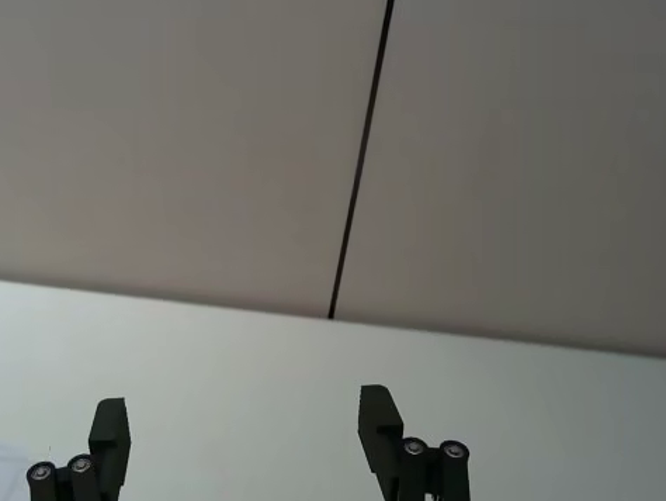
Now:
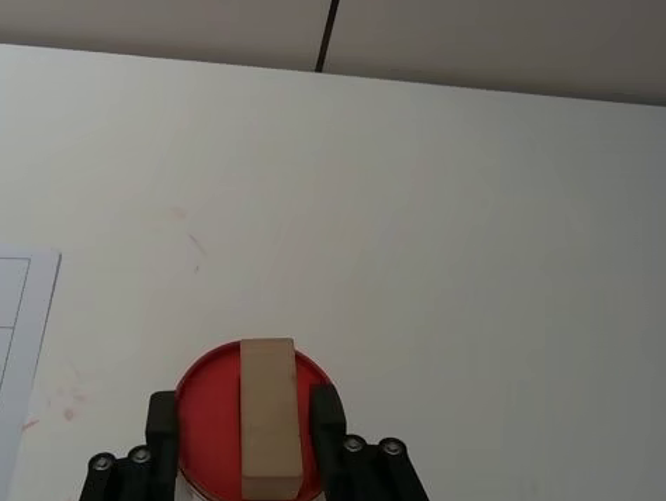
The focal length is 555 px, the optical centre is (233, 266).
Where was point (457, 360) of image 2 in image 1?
out of view
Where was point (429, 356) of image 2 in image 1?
out of view
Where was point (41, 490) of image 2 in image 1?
out of view
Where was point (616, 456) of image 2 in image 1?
out of view
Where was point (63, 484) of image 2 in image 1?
out of view
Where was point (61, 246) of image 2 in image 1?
hidden
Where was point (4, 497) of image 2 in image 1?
out of view
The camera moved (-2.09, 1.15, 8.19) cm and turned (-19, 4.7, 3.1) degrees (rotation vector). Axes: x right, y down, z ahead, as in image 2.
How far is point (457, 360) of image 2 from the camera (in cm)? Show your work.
Same point in image 1: out of view, so can't triangulate
Depth by eye ≈ 23.9 cm
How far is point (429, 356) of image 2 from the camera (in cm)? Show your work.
Same point in image 1: out of view, so can't triangulate
Depth by eye ≈ 24.0 cm
